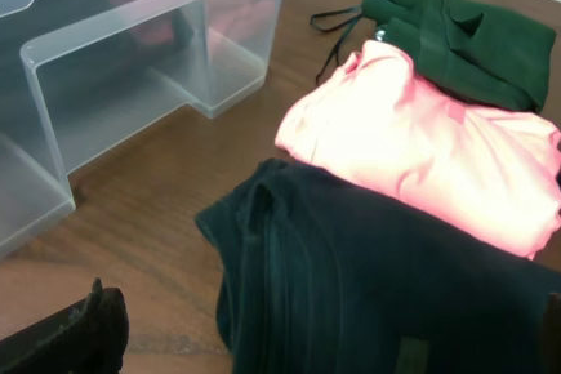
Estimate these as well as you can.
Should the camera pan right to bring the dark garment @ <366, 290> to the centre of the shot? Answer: yes
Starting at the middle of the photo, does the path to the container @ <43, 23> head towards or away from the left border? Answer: towards
